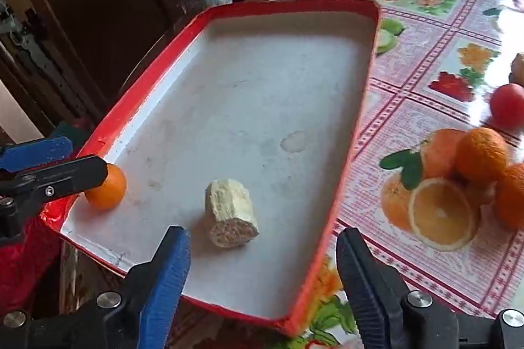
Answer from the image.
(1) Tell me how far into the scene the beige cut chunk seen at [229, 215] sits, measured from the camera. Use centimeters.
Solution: Approximately 17.9 cm
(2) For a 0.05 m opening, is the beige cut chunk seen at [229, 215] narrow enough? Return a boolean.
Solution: True
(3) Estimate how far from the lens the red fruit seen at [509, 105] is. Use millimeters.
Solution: Approximately 183 mm
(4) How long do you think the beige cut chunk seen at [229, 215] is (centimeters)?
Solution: Approximately 4.1 cm
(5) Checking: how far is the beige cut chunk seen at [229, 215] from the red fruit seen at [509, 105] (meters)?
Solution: Approximately 0.197 m
